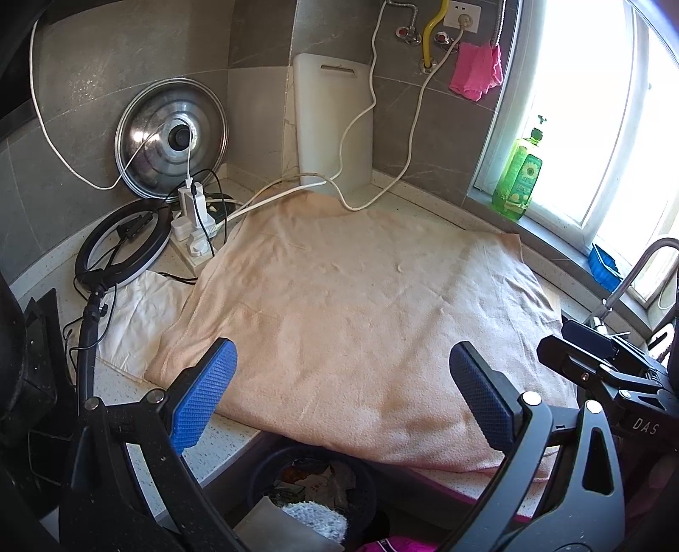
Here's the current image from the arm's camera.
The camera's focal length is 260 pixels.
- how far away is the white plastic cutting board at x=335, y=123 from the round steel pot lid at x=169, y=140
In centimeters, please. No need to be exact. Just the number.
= 38
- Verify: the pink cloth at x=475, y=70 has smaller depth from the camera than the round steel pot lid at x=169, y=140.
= Yes
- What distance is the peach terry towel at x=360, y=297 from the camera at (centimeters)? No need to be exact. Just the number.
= 40
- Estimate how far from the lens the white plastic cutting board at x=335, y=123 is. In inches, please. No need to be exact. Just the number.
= 21
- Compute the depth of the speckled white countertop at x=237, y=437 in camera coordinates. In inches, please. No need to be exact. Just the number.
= 9
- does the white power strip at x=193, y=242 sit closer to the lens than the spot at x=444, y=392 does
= No
